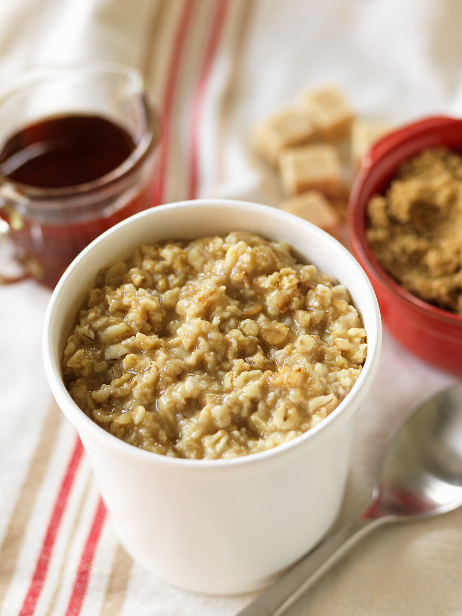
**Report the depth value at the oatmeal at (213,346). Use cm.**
28

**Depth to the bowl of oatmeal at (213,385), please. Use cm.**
28

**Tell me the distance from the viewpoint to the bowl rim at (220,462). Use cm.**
26

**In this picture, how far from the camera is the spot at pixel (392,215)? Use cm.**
39

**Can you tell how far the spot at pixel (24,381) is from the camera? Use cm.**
38

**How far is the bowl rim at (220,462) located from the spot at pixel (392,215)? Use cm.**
17

